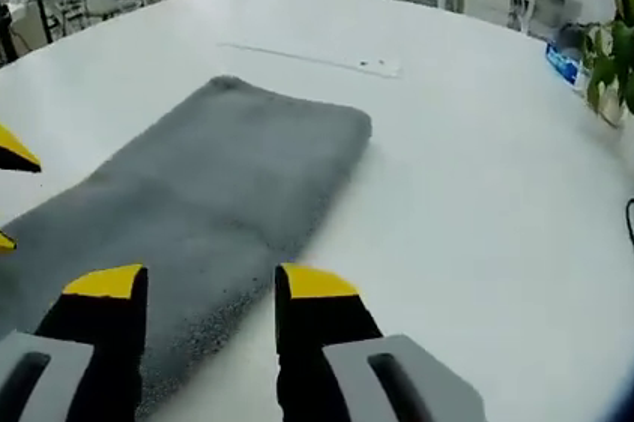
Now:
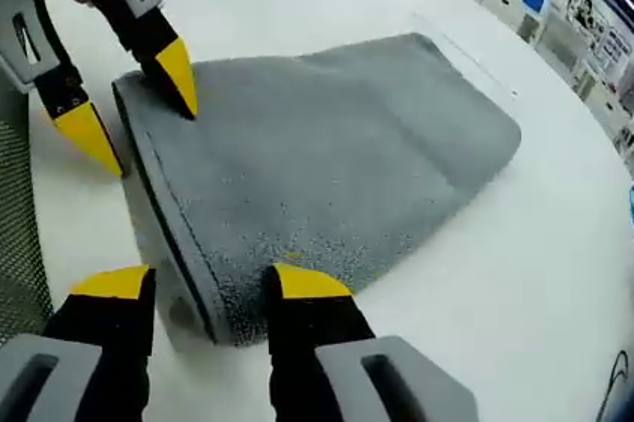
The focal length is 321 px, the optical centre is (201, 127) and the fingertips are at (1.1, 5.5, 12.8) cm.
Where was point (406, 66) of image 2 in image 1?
[204, 124]
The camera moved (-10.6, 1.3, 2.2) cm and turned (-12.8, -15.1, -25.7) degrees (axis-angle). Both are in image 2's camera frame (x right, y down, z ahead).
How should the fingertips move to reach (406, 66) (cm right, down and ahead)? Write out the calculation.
Same point in image 1: (204, 124)
Lens distortion: too large to triangulate
Depth by eye ≈ 26.5 cm
Right of the camera ≈ 20.2 cm
Down from the camera ≈ -6.0 cm
From the fingertips = (right, down, depth) - fingertips = (20.2, -6.0, 26.5) - (1.1, 5.5, 12.8) = (19.1, -11.5, 13.7) cm
If I closed now, would that point be between the fingertips? no
